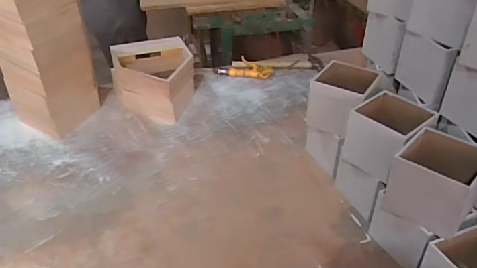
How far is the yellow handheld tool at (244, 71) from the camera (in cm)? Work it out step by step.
Edges: (213, 68), (273, 74)
Real size parallel to the image plane ≈ 18.8 cm
Size in pixels = √((273 − 213)² + (74 − 68)²) = 60 px
Focal length ≈ 400 px
Depth = focal length × real size / size in pixels = 400 × 18.8 / 60 = 125.3 cm
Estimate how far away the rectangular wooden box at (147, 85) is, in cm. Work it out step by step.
Edges: (167, 37), (167, 123)
Real size parallel to the image plane ≈ 23.3 cm
Size in pixels = 123 − 37 = 86 px
Depth = focal length × real size / size in pixels = 400 × 23.3 / 86 = 108.4 cm
